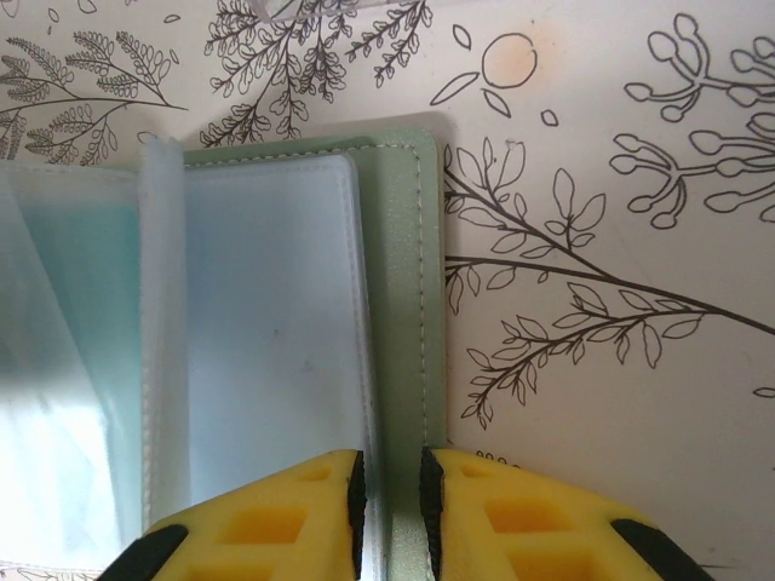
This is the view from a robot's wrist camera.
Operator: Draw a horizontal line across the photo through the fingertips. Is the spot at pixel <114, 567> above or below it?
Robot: Below
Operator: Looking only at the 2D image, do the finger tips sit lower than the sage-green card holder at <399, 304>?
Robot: Yes
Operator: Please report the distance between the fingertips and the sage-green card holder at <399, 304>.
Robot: Approximately 3 cm
